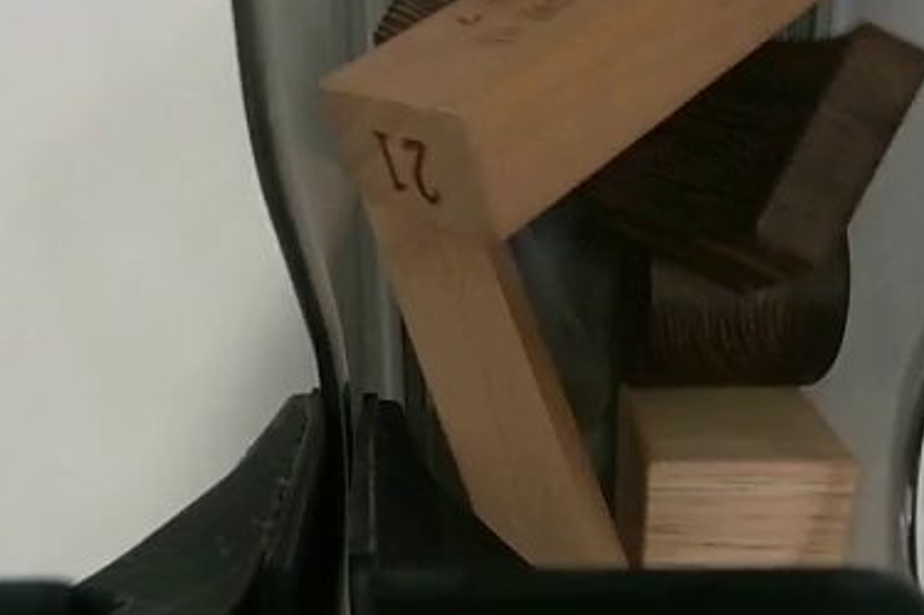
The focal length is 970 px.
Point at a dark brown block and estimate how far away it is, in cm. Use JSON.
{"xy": [742, 188], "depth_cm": 13.1}
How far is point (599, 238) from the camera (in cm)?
15.5
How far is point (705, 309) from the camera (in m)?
0.148
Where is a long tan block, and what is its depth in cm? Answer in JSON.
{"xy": [490, 107], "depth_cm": 9.9}
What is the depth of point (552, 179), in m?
0.106
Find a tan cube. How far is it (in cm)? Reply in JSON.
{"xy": [737, 477], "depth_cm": 13.7}
